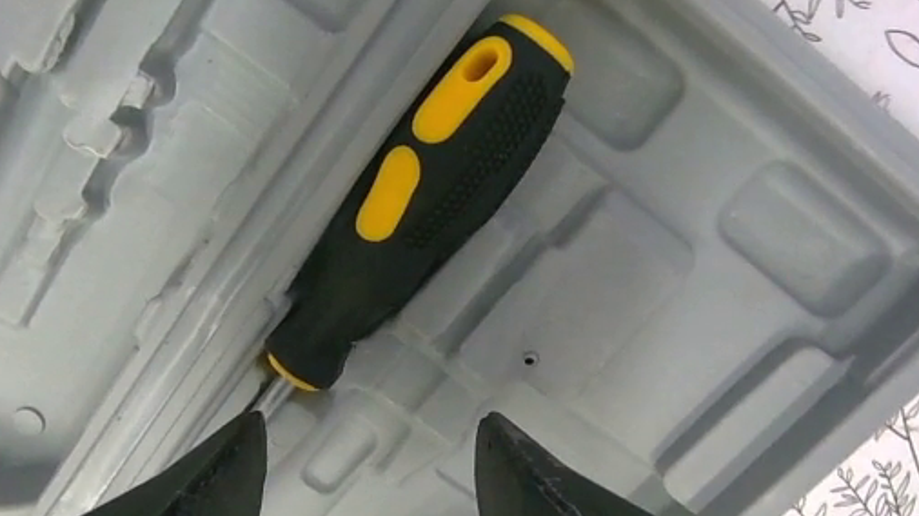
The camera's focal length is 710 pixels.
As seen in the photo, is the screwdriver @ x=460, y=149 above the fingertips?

Yes

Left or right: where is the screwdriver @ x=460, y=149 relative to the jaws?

Right

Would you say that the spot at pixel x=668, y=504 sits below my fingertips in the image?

Yes

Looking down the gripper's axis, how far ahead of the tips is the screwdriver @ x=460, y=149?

2.8 centimeters

